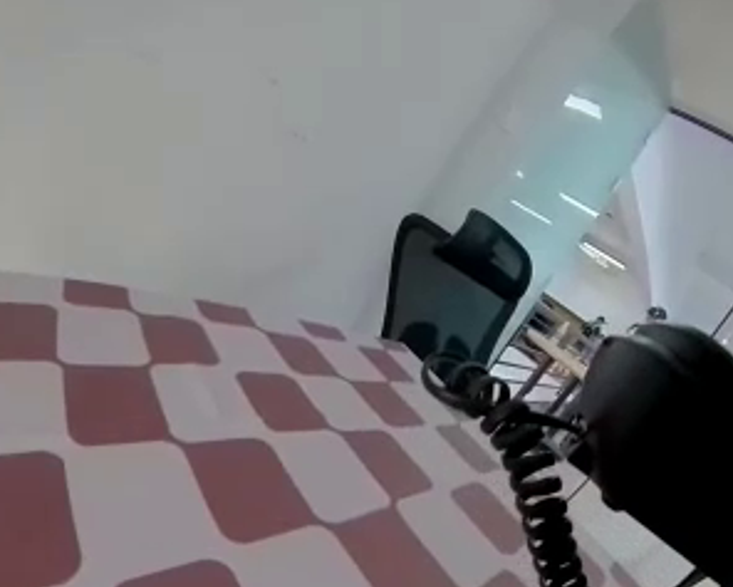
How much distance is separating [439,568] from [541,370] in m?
2.793

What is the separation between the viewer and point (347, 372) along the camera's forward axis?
0.443 meters

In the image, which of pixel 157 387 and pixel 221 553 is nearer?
pixel 221 553

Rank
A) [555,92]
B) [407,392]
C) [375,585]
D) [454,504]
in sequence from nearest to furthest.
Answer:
[375,585]
[454,504]
[407,392]
[555,92]

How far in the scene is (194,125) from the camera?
0.841 metres

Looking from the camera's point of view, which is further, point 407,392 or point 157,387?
point 407,392

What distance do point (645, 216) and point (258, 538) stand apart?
10.733ft

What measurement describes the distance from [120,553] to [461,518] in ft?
0.842

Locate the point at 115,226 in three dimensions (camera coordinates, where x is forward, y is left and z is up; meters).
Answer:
(0.828, 0.558, 0.178)

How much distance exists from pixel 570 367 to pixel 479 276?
175.0 centimetres

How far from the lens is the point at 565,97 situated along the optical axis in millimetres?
1360

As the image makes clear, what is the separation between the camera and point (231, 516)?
189 millimetres

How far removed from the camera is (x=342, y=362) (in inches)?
18.33

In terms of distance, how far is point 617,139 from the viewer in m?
1.638

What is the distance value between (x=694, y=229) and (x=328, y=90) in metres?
2.500

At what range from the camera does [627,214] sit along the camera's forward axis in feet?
9.048

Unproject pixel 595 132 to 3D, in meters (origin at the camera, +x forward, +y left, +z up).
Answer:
(1.544, -0.969, 0.790)

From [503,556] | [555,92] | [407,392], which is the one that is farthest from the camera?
[555,92]

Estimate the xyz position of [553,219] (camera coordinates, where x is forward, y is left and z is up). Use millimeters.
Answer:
(1699, -856, 393)

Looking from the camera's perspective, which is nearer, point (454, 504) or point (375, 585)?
point (375, 585)

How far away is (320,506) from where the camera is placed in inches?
8.86

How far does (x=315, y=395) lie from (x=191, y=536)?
0.204 meters

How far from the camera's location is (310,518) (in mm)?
211
